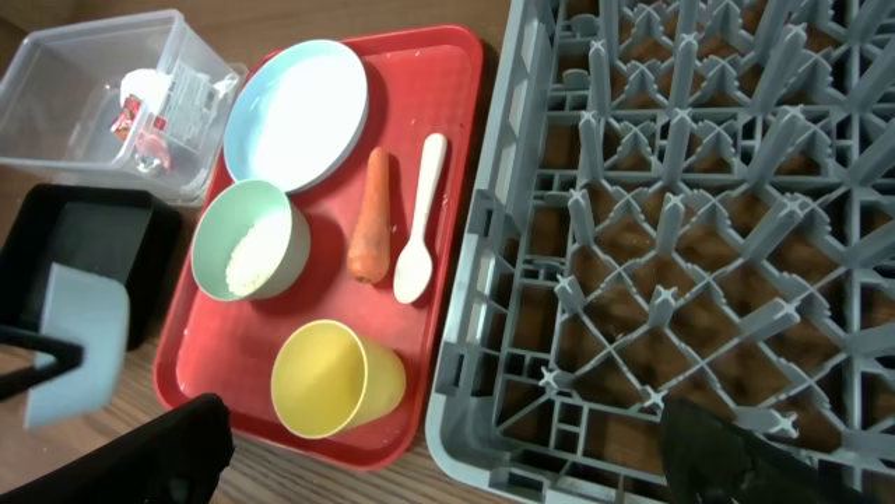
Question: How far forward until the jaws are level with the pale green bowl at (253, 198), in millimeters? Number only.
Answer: 350

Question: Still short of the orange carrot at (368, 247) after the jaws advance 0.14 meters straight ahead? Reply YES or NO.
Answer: YES

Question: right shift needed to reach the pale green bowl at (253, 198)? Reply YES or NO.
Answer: NO

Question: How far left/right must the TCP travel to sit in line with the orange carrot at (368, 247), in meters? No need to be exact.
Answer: 0.06 left

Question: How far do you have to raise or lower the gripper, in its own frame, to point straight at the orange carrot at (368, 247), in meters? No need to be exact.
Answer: 0.08 down

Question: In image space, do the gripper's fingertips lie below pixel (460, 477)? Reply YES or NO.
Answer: NO

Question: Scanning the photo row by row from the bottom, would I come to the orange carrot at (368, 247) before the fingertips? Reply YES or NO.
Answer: NO

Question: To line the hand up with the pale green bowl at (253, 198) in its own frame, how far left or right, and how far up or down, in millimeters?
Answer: 188 left, then 66 down

